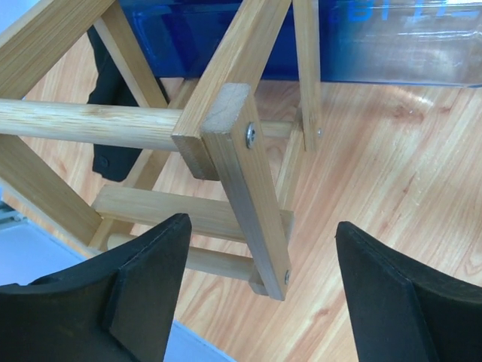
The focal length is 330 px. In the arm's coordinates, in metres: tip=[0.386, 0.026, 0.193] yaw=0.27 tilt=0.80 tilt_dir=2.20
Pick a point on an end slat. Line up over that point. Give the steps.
End slat: pixel (248, 188)
Going straight down, the gripper lands at: (282, 211)
Offset right in the image ≈ 0.014 m (measured in the arm's xy plane; from this camera angle, the point appears left of the landing spot)
Offset up in the image ≈ 0.023 m
Image right, in the arm's axes = (cos(yaw), sin(yaw)) = (cos(0.27), sin(0.27)) = (0.964, 0.267)
Image up, in the arm's axes = (-sin(yaw), cos(yaw)) = (-0.267, 0.964)
Move = offset right × image right + offset up × image up = 0.014 × (0.964, 0.267) + 0.023 × (-0.267, 0.964) = (0.007, 0.026) m
Goal = tip + move = (0.386, 0.026) + (0.007, 0.026) = (0.393, 0.052) m
Distance to move = √(0.007² + 0.026²) = 0.027 m
Lined up before the move (within 0.02 m)? 0.027 ≥ 0.02, so no
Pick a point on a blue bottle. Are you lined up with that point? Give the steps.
Blue bottle: pixel (391, 37)
Going straight down, the gripper lands at: (282, 211)
Offset right in the image ≈ 0.050 m
Offset up in the image ≈ 0.106 m
Image right, in the arm's axes = (cos(yaw), sin(yaw)) = (cos(0.27), sin(0.27)) = (0.964, 0.267)
Image up, in the arm's axes = (-sin(yaw), cos(yaw)) = (-0.267, 0.964)
Move = offset right × image right + offset up × image up = 0.050 × (0.964, 0.267) + 0.106 × (-0.267, 0.964) = (0.020, 0.116) m
Goal = tip + move = (0.386, 0.026) + (0.020, 0.116) = (0.406, 0.142) m
Distance to move = √(0.020² + 0.116²) = 0.118 m
Lined up (within 0.02 m)? 0.118 ≥ 0.02, so no
